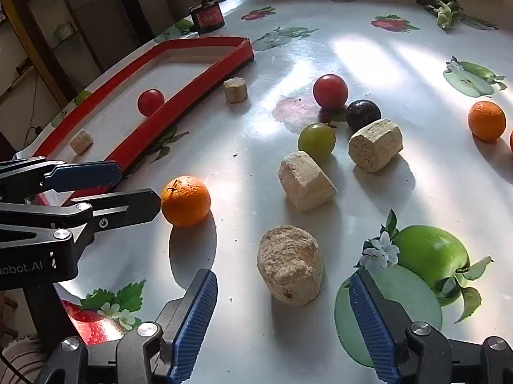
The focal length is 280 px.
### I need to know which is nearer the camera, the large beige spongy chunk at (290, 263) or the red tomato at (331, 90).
large beige spongy chunk

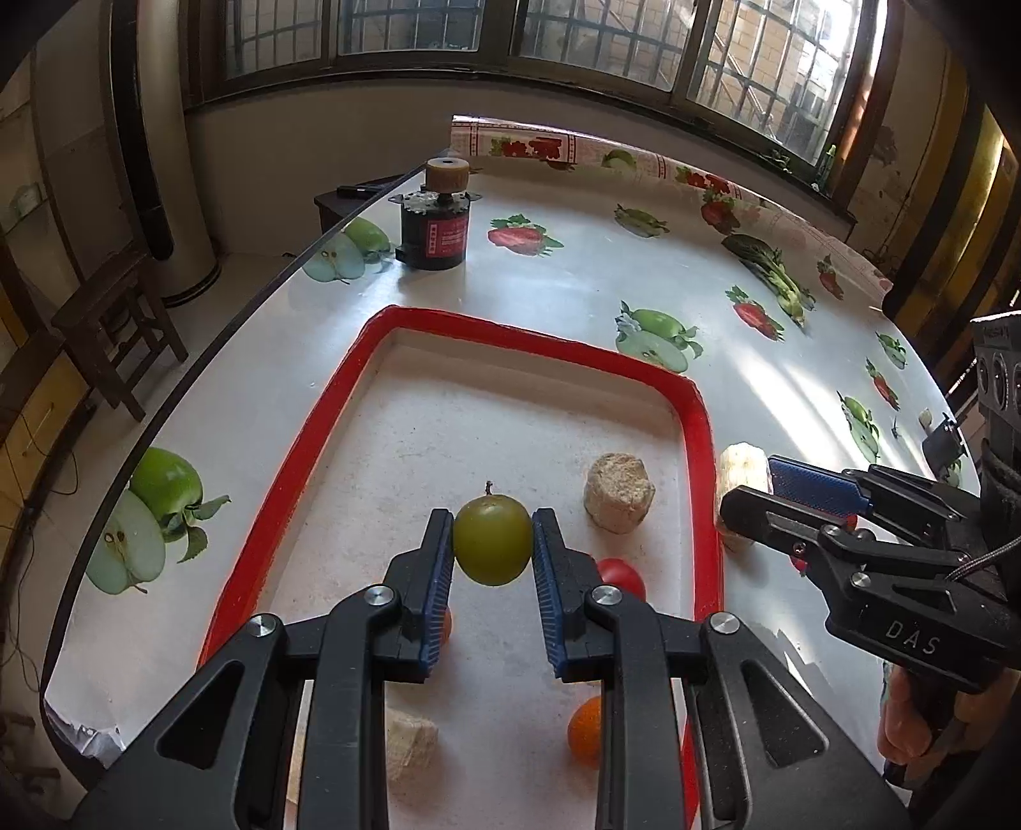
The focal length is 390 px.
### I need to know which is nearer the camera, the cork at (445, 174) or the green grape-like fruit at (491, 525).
green grape-like fruit

